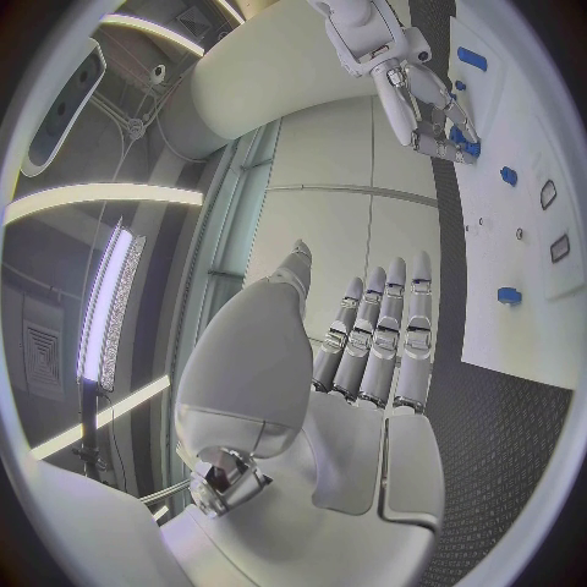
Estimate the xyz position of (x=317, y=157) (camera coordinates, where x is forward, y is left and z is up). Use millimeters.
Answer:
(1219, -171, 947)

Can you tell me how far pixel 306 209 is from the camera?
120.6 cm

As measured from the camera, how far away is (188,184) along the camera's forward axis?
169.8 centimetres

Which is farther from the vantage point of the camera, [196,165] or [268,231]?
[196,165]

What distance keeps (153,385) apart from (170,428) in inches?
36.90

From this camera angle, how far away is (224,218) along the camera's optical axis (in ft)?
6.251

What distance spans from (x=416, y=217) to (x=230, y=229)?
6.225 feet

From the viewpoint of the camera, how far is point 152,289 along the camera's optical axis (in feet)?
4.720

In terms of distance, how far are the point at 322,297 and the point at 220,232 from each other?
1516 mm

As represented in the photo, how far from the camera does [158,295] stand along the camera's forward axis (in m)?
1.478

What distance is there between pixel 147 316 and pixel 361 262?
83.51 inches

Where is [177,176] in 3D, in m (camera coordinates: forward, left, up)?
(1.601, 1.524, 1.231)

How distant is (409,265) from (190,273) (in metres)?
1.951

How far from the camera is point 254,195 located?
1.821 m

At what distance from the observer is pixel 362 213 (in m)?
1.038

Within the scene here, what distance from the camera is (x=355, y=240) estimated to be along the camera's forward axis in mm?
1041

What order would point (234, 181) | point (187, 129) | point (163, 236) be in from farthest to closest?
point (234, 181), point (163, 236), point (187, 129)

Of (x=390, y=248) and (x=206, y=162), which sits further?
(x=206, y=162)

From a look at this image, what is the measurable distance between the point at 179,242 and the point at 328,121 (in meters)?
1.871

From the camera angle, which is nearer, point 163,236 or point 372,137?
point 372,137

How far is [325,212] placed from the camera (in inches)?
44.98

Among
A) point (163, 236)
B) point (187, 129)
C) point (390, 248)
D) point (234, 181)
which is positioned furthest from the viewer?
point (234, 181)

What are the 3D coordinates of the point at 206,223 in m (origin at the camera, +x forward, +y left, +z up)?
(1.690, 1.053, 0.682)
